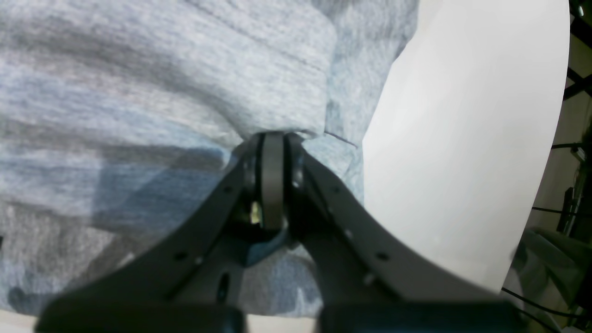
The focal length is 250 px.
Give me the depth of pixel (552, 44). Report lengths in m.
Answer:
0.235
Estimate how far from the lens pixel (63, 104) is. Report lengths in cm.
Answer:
9.2
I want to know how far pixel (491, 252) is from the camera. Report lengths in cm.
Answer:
24.7
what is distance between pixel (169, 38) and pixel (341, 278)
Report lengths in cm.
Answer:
10.2
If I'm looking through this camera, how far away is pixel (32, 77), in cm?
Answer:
8.9
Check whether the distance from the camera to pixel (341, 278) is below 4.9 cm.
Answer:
No
